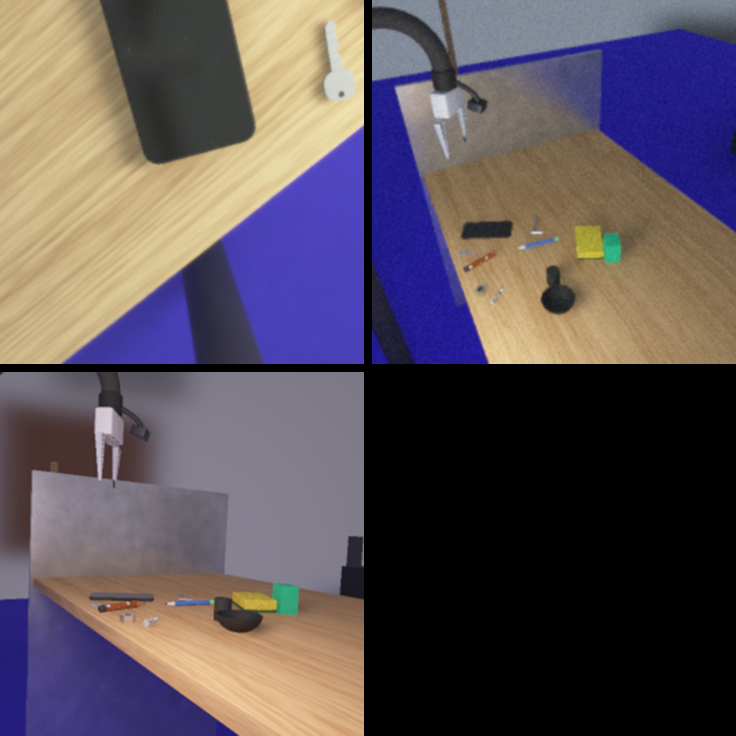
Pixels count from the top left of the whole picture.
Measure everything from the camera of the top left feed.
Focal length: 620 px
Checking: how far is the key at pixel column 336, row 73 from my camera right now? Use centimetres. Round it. 39 centimetres.
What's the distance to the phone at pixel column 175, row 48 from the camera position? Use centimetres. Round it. 38 centimetres.
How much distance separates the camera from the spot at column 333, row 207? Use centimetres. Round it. 126 centimetres.
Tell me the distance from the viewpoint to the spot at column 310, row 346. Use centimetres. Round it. 134 centimetres.
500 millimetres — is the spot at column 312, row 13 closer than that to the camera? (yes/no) Yes.
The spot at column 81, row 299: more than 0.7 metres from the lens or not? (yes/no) No.
